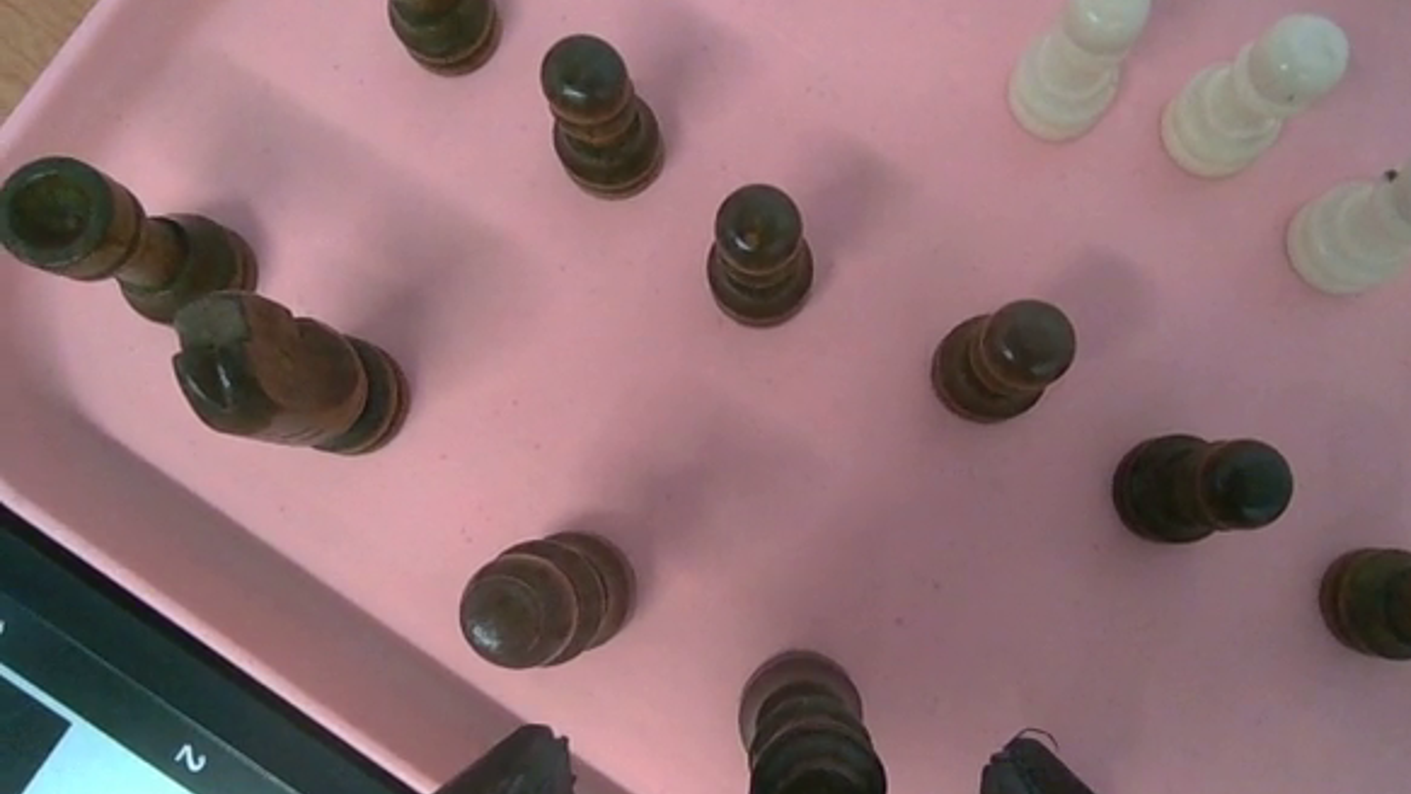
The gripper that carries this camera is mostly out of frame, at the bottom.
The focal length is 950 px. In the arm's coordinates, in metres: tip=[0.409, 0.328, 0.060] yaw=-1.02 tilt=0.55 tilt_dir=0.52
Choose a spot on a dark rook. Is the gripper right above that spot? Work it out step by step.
Dark rook: pixel (811, 751)
Where the gripper would land: (786, 787)
Offset right in the picture ≈ 0.003 m
Offset up in the picture ≈ 0.004 m
Picture right, in the arm's axes = (cos(yaw), sin(yaw)) = (cos(-1.02), sin(-1.02)) = (0.523, -0.852)
Picture up, in the arm's axes = (-sin(yaw), cos(yaw)) = (0.852, 0.523)
Move = offset right × picture right + offset up × picture up = 0.003 × (0.523, -0.852) + 0.004 × (0.852, 0.523) = (0.005, 0.000) m
Goal = tip + move = (0.409, 0.328) + (0.005, 0.000) = (0.414, 0.328) m
Length of the move = √(0.005² + 0.000²) = 0.005 m
Lined up (within 0.02 m)? 0.005 < 0.02, so yes
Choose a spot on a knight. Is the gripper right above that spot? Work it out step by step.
Knight: pixel (281, 374)
Where the gripper would land: (786, 787)
Offset right in the picture ≈ -0.058 m
Offset up in the picture ≈ 0.043 m
Picture right, in the arm's axes = (cos(yaw), sin(yaw)) = (cos(-1.02), sin(-1.02)) = (0.523, -0.852)
Picture up, in the arm's axes = (-sin(yaw), cos(yaw)) = (0.852, 0.523)
Move = offset right × picture right + offset up × picture up = -0.058 × (0.523, -0.852) + 0.043 × (0.852, 0.523) = (0.006, 0.072) m
Goal = tip + move = (0.409, 0.328) + (0.006, 0.072) = (0.415, 0.400) m
Length of the move = √(0.006² + 0.072²) = 0.072 m
Lined up (within 0.02 m)? 0.072 ≥ 0.02, so no
